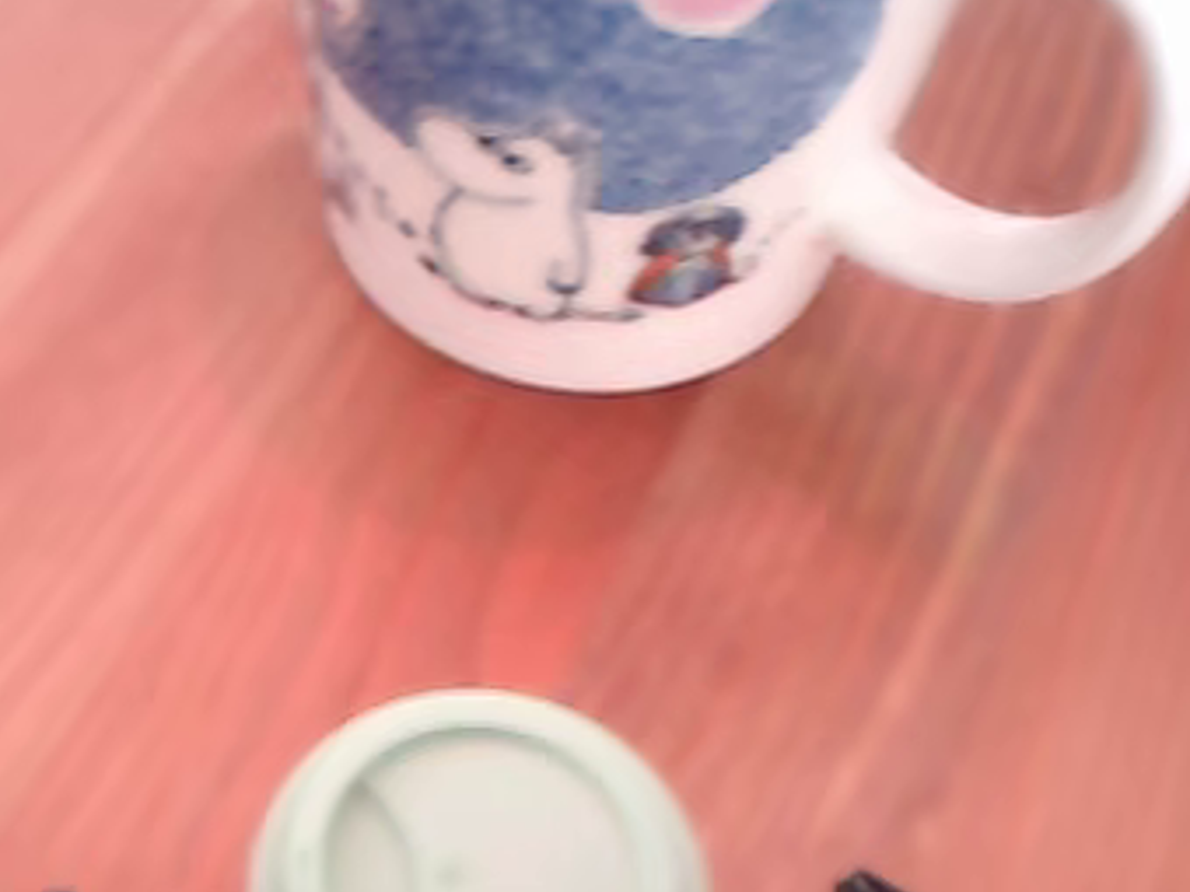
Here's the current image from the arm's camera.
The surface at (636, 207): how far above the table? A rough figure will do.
4 centimetres

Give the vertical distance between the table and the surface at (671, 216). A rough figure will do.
3 centimetres

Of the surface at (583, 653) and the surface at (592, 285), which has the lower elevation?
the surface at (583, 653)

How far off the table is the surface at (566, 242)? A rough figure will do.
3 centimetres

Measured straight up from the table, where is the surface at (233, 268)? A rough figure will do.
0 centimetres

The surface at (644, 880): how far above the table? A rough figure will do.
4 centimetres

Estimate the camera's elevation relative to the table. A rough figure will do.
16 centimetres

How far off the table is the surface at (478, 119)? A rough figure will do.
4 centimetres

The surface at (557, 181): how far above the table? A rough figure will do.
4 centimetres

